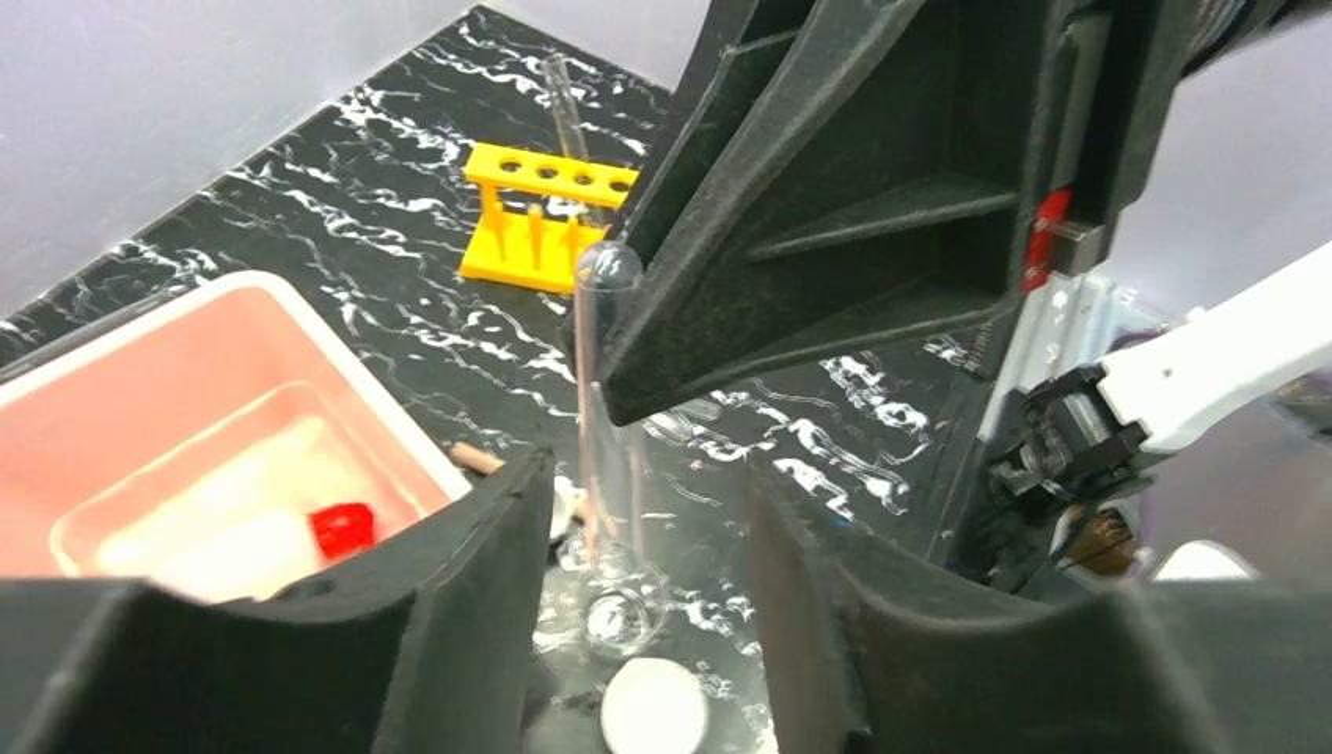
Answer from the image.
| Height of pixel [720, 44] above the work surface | 42 cm |
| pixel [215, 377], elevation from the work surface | 8 cm |
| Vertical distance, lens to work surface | 49 cm |
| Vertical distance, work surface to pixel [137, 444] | 7 cm |
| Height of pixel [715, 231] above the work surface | 41 cm |
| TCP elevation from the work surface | 36 cm |
